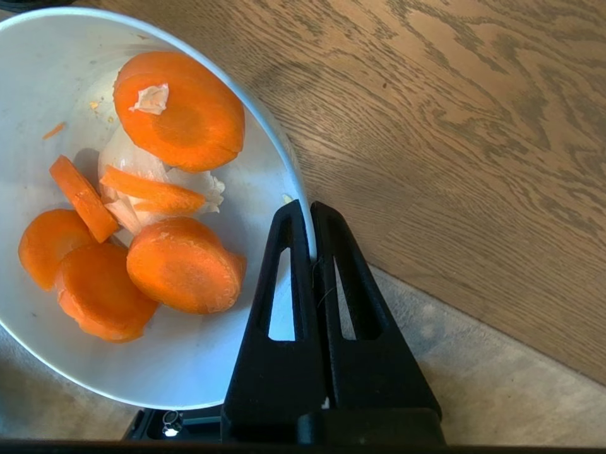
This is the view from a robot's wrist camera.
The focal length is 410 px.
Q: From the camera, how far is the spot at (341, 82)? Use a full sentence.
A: Along the camera's viewing axis, the spot at (341, 82) is 49.5 centimetres out.
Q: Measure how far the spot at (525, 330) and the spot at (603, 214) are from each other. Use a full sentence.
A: A straight line from the spot at (525, 330) to the spot at (603, 214) would be 23.1 centimetres long.
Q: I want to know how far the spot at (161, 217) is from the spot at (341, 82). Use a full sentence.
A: The spot at (161, 217) and the spot at (341, 82) sit about 40.5 centimetres from each other.
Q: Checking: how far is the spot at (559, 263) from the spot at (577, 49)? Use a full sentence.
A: The direct distance between the spot at (559, 263) and the spot at (577, 49) works out to 30.6 centimetres.
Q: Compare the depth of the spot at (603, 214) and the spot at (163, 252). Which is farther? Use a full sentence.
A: Of the spot at (603, 214) and the spot at (163, 252), the one farther from the camera is the spot at (603, 214).
